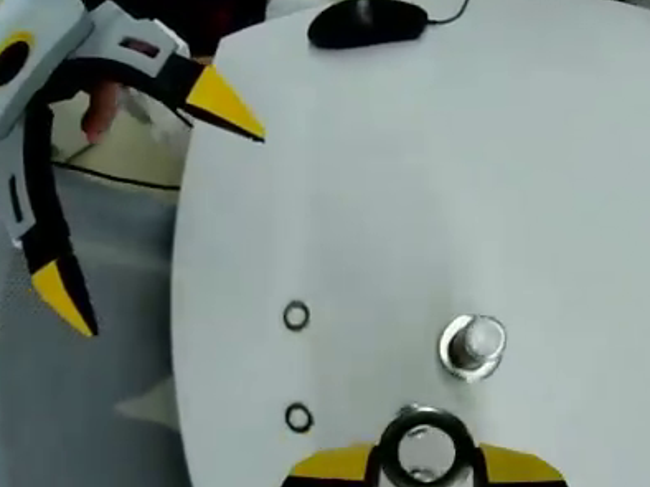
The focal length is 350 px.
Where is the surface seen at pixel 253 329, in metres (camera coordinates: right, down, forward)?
(-0.049, 0.054, 0.224)

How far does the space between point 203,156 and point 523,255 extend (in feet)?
0.883

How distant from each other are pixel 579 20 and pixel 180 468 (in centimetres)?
56.6

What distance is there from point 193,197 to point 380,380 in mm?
209

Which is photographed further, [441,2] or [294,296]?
[441,2]

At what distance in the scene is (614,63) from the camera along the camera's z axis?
0.219 metres

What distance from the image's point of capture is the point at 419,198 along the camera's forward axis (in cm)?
22.0

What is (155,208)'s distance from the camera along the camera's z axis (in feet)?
0.928

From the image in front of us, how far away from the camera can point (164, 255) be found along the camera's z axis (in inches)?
11.07

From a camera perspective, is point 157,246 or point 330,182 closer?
point 330,182

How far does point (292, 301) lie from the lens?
0.728 ft

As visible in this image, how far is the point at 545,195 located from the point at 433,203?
0.077m

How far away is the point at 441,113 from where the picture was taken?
0.791 feet

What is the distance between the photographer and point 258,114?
0.294m

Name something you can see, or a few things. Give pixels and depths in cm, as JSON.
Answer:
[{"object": "large upright bolt", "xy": [471, 344], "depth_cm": 12.1}]

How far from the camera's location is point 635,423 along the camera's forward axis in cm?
12.7

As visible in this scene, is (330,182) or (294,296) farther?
(330,182)

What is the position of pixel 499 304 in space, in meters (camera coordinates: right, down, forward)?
(0.100, 0.034, 0.183)
